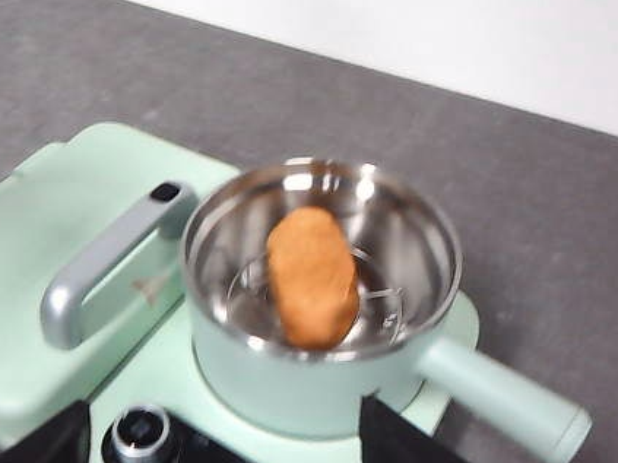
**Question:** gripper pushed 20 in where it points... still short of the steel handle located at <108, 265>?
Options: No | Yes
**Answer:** No

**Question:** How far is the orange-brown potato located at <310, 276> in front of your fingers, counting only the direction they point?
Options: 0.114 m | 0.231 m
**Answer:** 0.231 m

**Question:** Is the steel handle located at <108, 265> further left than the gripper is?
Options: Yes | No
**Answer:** Yes

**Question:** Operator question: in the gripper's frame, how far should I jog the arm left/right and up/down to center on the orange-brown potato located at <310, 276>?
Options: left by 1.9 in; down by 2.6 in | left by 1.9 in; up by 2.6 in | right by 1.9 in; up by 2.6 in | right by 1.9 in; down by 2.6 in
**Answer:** right by 1.9 in; down by 2.6 in

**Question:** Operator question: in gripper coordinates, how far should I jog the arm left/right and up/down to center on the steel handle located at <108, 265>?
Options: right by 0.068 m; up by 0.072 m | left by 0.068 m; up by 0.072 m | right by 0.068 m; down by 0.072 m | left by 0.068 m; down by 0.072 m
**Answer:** left by 0.068 m; down by 0.072 m

